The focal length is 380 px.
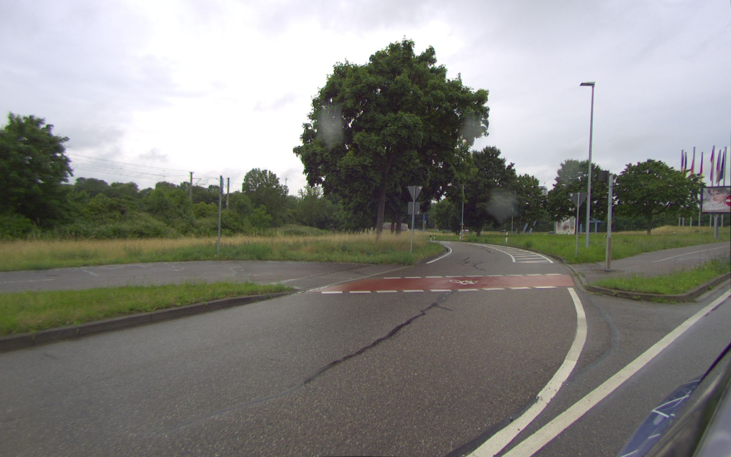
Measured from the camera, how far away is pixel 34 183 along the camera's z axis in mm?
38161

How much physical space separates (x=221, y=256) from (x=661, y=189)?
70.6 m

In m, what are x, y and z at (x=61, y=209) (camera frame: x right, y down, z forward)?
(-30.49, -1.41, 38.51)

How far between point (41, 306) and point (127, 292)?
1419mm

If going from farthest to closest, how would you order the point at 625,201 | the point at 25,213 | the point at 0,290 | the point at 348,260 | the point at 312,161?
the point at 625,201 > the point at 25,213 > the point at 312,161 > the point at 348,260 > the point at 0,290

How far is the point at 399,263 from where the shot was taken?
1604cm

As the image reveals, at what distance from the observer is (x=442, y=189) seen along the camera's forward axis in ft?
114

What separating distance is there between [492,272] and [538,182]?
6874 centimetres

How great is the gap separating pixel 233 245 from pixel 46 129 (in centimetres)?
3655

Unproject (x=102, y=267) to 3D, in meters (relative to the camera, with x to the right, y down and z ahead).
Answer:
(-7.51, 1.22, 11.02)

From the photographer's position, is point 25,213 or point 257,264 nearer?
point 257,264

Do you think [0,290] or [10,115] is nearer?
[0,290]

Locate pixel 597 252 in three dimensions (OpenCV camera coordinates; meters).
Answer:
(11.13, 1.27, 17.79)

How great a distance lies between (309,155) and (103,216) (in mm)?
35340

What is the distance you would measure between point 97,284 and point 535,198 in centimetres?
7609

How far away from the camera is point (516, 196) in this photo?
193 ft

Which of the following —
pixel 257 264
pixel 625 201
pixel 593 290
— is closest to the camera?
pixel 593 290

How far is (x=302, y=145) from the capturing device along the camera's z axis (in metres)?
21.3

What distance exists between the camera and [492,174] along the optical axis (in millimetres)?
61328

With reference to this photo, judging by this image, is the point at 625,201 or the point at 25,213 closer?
the point at 25,213

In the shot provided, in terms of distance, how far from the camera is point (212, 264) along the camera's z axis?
12.5 m

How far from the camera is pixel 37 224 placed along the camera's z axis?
123ft

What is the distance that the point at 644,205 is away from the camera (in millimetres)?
63225
